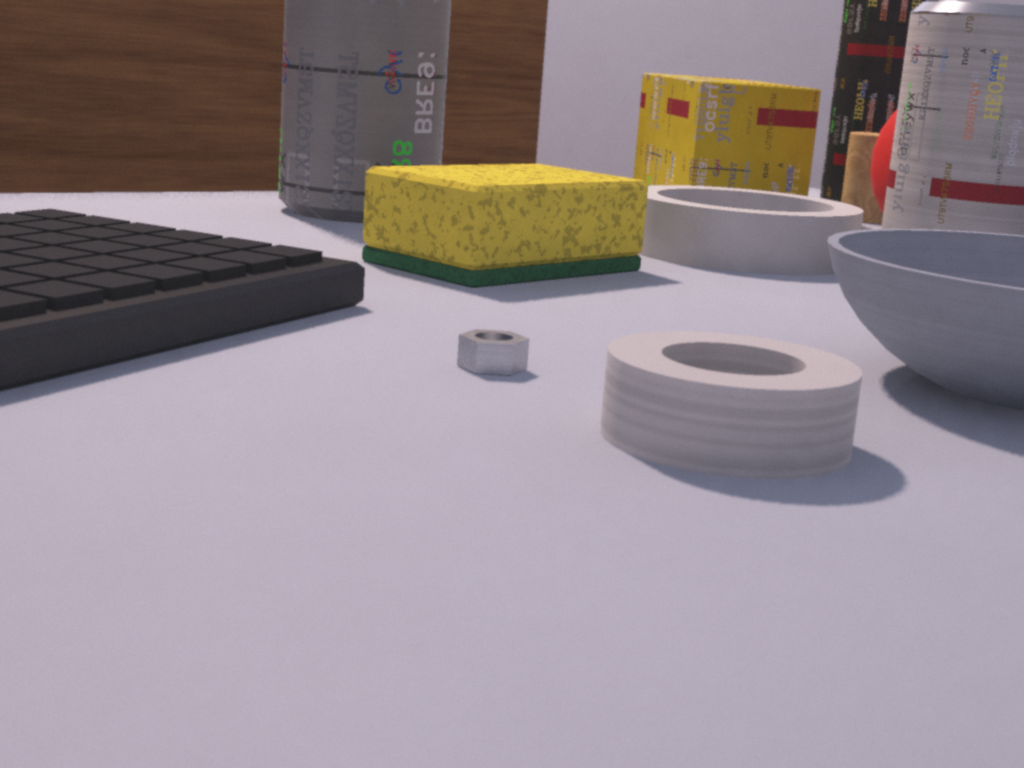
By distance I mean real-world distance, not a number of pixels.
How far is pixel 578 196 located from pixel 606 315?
0.244ft

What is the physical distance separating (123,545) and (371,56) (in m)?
0.407

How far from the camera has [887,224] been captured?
1.894 feet

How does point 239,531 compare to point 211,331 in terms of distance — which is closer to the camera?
point 239,531

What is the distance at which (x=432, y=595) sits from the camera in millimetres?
218

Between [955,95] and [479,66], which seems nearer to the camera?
[955,95]

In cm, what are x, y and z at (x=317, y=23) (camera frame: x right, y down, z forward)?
(-8.3, -15.4, 60.1)

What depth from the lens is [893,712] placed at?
0.190 meters

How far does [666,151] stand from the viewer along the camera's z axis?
2.597ft

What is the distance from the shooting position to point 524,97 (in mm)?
1189

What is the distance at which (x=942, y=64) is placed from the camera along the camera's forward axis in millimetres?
543

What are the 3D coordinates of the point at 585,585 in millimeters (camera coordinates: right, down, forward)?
(12, 32, 226)

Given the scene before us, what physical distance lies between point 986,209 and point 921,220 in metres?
0.025

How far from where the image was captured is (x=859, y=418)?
0.346 metres

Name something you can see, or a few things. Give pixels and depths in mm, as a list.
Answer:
- box (726, 133): 741 mm

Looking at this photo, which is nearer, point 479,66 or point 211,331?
point 211,331

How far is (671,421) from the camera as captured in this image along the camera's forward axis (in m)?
0.292

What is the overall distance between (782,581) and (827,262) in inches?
14.07
